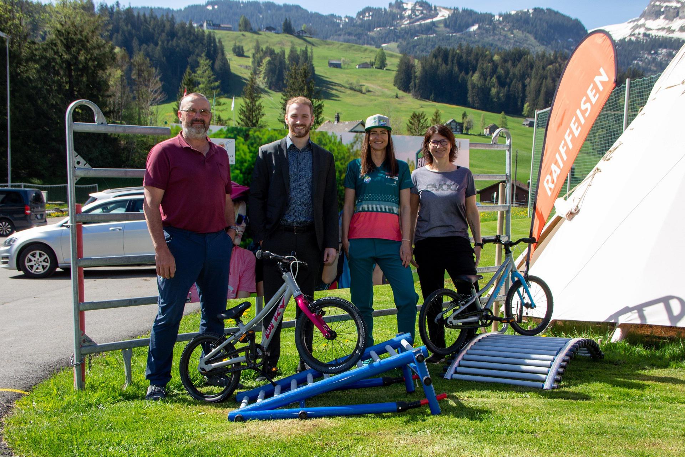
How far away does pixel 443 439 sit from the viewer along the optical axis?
3387 mm

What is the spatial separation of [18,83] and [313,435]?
48847 mm

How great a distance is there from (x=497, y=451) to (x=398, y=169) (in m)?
2.46

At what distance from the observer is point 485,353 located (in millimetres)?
5012

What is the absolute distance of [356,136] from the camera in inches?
229

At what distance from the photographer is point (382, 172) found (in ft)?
15.7

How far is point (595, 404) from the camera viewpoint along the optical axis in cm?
407

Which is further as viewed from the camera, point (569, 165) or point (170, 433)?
point (569, 165)

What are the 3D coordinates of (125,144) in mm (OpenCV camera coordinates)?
(-17903, -6947, 45812)

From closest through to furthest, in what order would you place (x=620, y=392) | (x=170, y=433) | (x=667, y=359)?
(x=170, y=433), (x=620, y=392), (x=667, y=359)

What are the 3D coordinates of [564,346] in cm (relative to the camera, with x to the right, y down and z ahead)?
(198, 105, 495)

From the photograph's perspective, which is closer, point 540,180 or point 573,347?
point 573,347

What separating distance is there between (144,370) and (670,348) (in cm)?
517

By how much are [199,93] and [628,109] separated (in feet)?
32.1

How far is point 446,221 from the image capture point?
511 cm

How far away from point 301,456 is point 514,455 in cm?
121

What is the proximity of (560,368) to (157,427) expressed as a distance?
3.15 meters

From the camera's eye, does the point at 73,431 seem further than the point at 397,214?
No

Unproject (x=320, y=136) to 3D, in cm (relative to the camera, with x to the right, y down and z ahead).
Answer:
(-23, -96, 578)

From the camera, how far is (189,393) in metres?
4.34

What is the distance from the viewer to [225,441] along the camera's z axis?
3.40m

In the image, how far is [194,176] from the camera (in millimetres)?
4102

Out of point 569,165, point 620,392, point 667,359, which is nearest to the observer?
point 620,392
